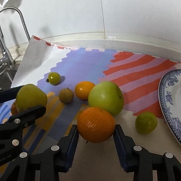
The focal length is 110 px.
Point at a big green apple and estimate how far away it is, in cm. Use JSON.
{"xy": [106, 98], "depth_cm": 12.5}
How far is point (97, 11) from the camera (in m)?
0.232
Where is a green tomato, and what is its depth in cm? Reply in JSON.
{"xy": [54, 78], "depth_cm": 21.4}
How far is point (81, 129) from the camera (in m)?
0.106
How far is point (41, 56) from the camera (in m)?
0.319
